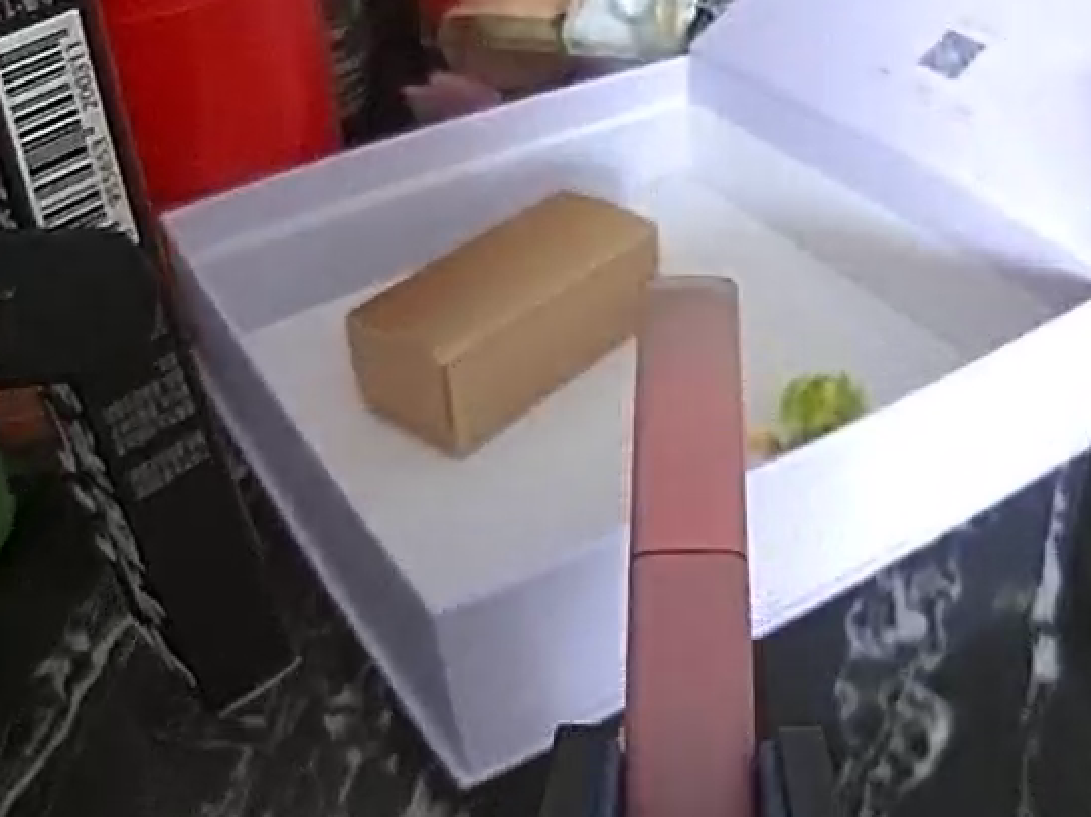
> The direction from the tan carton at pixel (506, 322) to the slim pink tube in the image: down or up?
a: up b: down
b
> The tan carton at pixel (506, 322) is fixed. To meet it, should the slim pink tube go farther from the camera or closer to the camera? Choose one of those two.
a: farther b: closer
a
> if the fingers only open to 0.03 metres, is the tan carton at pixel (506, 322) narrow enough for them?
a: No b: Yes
a
